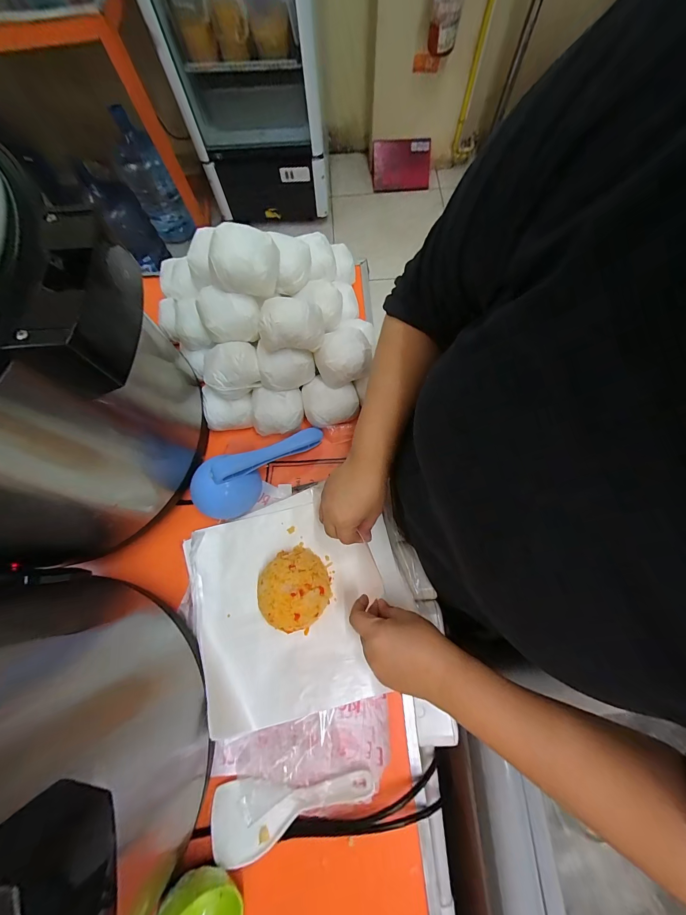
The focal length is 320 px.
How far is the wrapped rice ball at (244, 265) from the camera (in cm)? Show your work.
Endpoints: (245, 225), (245, 295)
Real span ≈ 9.2 cm
Span in the image = 295 - 225 = 70 px
Distance = focal length * real span / span in the image = 320 * 9.2 / 70 = 42.1 cm
